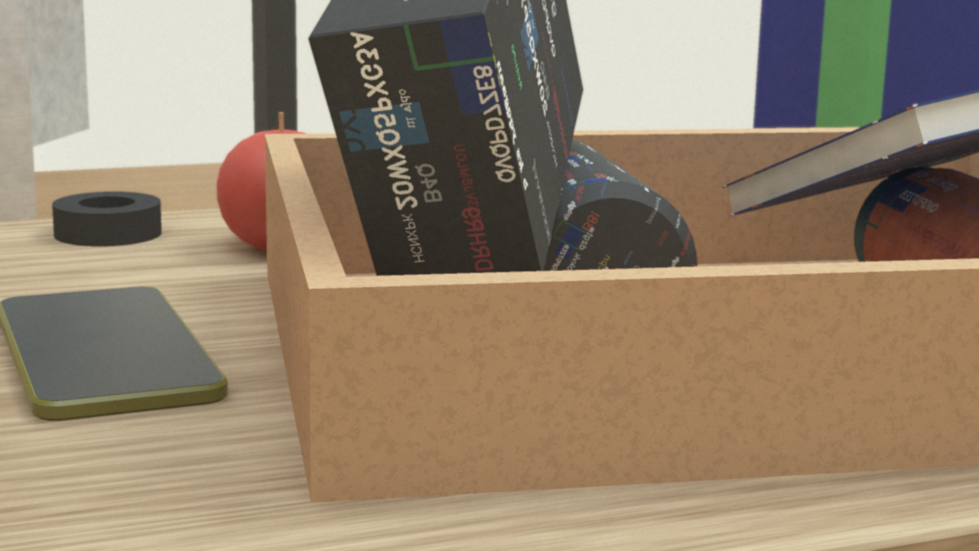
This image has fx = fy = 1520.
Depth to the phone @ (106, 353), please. 64 cm
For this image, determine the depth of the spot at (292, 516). 50 cm
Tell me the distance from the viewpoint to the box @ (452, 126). 55 cm
